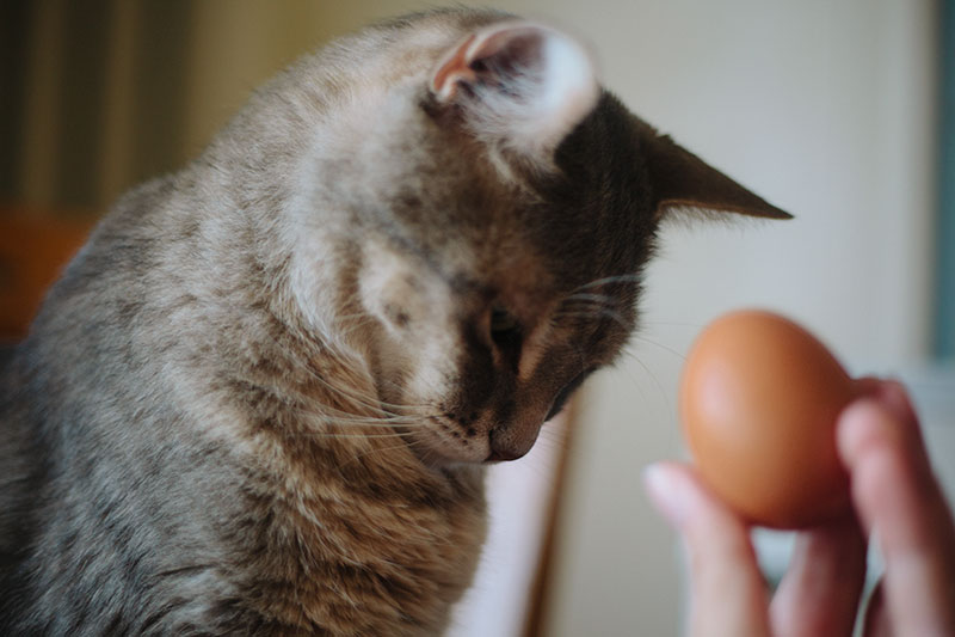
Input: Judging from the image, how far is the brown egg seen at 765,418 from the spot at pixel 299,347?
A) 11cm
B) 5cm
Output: A
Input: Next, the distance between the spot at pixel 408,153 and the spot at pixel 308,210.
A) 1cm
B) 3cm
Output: B
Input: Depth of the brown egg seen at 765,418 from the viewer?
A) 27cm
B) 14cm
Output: A
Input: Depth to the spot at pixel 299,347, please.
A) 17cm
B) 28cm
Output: B
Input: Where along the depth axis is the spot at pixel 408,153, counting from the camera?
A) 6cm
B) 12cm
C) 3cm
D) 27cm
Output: D
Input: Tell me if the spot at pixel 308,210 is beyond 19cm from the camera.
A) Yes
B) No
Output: A
